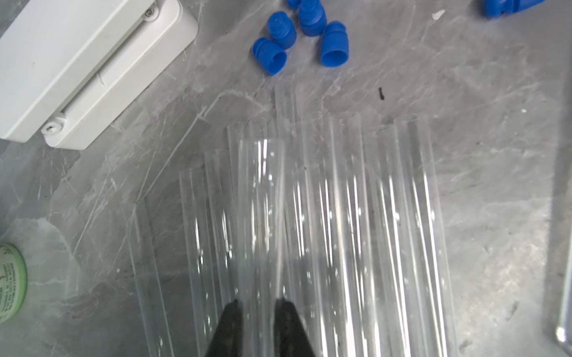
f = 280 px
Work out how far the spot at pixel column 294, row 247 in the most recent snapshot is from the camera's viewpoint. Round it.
7 inches.
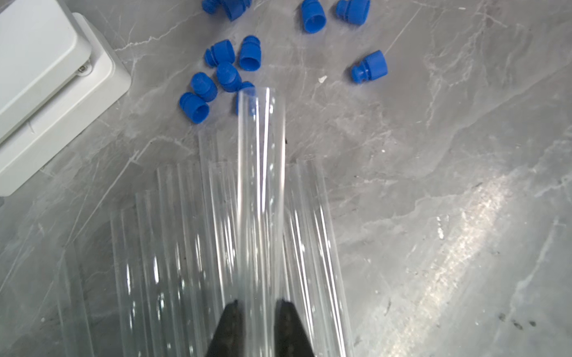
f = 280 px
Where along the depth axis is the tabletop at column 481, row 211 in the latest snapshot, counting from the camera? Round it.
7 inches.
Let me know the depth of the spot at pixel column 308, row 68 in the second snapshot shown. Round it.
8 inches.
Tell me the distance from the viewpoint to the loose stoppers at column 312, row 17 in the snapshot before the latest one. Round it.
6 inches.
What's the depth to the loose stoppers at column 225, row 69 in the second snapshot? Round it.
7 inches.
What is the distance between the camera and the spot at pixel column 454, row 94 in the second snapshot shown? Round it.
7 inches.
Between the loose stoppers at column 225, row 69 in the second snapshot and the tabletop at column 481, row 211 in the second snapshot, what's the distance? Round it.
7 inches.
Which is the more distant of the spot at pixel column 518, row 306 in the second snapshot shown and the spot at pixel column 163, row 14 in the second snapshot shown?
The spot at pixel column 163, row 14 in the second snapshot shown.
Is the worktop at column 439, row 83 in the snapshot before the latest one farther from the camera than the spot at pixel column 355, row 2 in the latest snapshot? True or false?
False.
